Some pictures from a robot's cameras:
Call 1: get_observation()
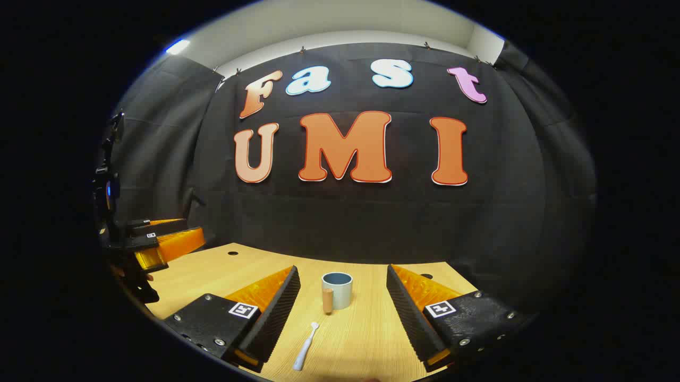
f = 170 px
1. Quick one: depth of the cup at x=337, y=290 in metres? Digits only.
0.342
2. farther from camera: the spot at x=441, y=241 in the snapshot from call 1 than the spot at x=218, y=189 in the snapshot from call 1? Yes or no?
no
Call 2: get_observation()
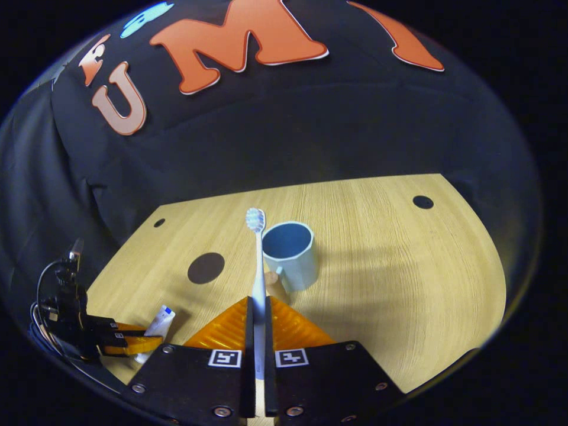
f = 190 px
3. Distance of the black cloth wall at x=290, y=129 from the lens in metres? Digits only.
0.421
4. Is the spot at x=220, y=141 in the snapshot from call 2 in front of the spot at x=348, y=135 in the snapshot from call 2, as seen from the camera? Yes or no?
no
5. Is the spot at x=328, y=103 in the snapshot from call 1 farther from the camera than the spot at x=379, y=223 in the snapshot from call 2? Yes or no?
yes
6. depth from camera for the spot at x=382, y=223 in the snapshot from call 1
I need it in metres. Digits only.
0.643
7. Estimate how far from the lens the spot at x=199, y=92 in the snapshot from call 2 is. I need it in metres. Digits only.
0.347
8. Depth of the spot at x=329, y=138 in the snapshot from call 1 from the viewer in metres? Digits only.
0.647
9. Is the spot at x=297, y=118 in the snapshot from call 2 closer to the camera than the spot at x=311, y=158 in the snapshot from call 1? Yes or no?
yes
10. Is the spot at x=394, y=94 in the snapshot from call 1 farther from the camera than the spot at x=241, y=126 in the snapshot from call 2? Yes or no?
yes
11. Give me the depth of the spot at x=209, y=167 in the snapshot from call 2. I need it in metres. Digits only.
0.558
